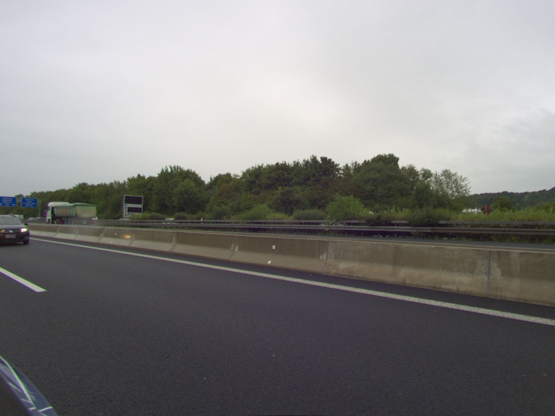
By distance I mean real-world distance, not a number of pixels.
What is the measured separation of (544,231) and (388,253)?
15562mm

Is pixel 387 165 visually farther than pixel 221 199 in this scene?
No

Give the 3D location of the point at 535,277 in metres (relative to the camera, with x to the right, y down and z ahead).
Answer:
(4.17, 1.09, 5.43)

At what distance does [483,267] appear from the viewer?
19.7 ft

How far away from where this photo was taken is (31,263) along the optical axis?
1116 cm

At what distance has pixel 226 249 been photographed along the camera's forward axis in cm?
1093

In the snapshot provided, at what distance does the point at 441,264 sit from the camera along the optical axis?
6445 mm

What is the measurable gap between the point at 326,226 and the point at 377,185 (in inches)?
1100

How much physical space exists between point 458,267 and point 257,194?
221ft

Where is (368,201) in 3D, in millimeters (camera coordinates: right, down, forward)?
(13875, -1024, 52078)

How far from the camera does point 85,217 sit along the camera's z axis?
43860mm

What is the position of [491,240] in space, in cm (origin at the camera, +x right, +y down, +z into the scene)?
(1276, 185, 2008)

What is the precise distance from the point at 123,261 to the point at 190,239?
222cm

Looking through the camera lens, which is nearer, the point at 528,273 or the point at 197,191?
the point at 528,273

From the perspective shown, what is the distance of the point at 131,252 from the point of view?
13.9 meters

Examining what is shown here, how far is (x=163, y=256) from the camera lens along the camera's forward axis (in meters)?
12.4

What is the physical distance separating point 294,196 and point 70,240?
42.0 m

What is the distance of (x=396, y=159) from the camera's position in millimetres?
60034

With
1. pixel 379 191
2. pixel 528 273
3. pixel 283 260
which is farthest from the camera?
pixel 379 191

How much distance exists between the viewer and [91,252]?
14.3m

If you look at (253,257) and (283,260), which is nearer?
(283,260)

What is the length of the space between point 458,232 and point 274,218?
1590 centimetres

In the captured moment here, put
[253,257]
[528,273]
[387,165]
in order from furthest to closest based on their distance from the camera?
[387,165], [253,257], [528,273]
